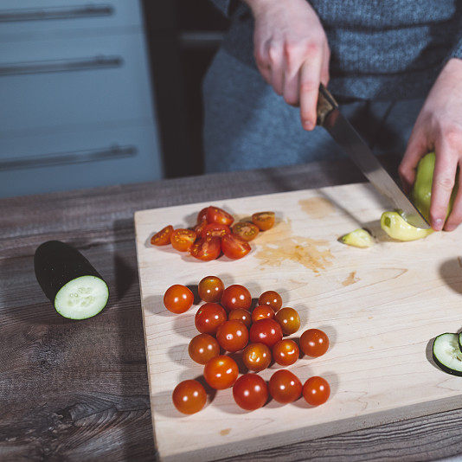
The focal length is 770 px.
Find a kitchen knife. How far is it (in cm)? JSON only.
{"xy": [363, 157], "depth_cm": 89.7}
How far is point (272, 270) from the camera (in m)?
0.819
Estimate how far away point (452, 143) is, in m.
0.836
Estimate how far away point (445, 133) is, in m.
0.842
